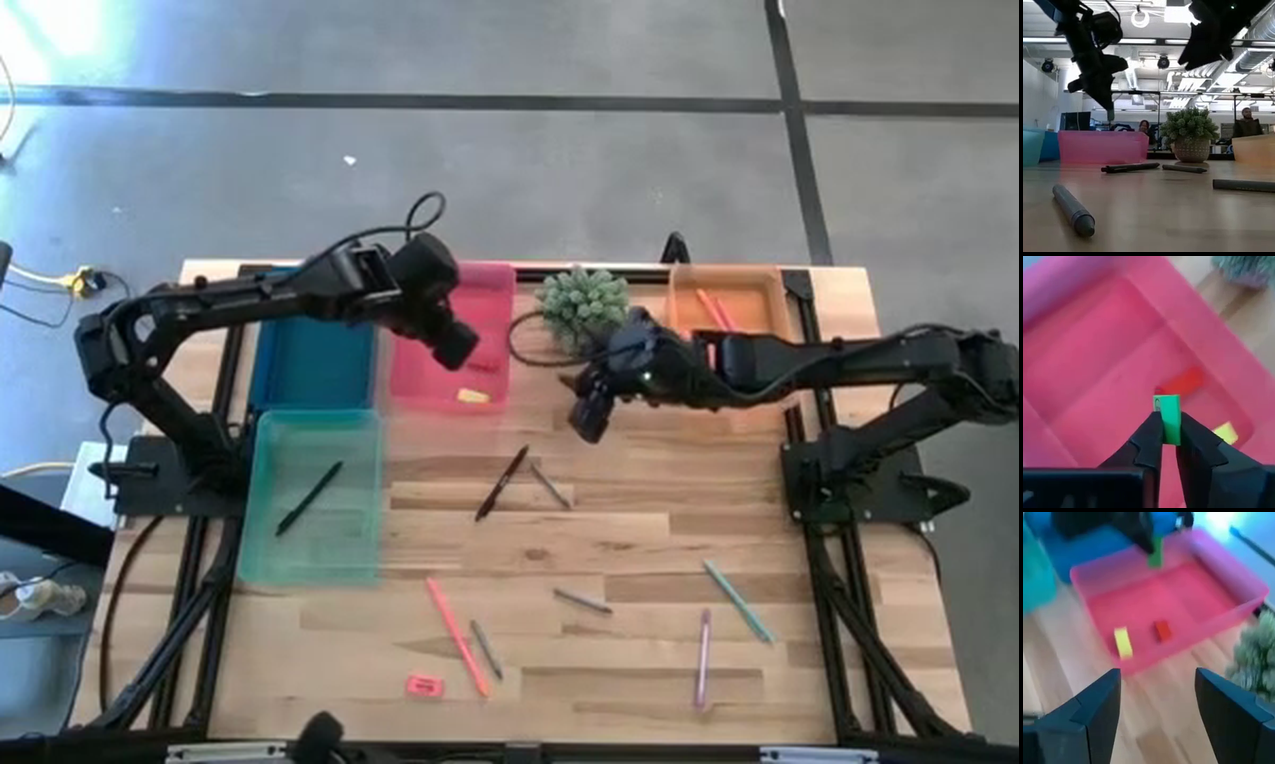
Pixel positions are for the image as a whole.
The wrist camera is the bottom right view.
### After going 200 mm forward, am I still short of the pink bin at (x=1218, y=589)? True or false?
true

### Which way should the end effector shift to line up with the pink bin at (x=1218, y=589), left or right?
Horizontally, the pink bin at (x=1218, y=589) is offset from the gripper to the right.

